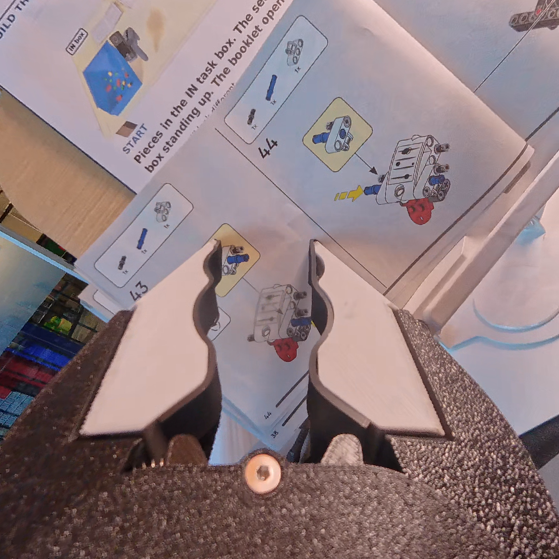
Query: Calculate the distance from the rounded wooden board at (47, 169) to the counter at (541, 388).
[A] 34.1cm
[B] 60.8cm
[C] 108.3cm
[D] 19.2cm
Result: [A] 34.1cm
Query: Calculate the distance from pixel (363, 83) to pixel (237, 305).
[A] 11.7cm
[B] 16.8cm
[C] 8.1cm
[D] 5.7cm
Result: [A] 11.7cm
Query: Calculate the distance from pixel (171, 247) to pixel (524, 289).
[A] 47.2cm
[B] 77.2cm
[C] 28.8cm
Result: [C] 28.8cm
Query: Calculate the distance from pixel (556, 219) to pixel (169, 407).
[A] 23.6cm
[B] 36.2cm
Result: [B] 36.2cm
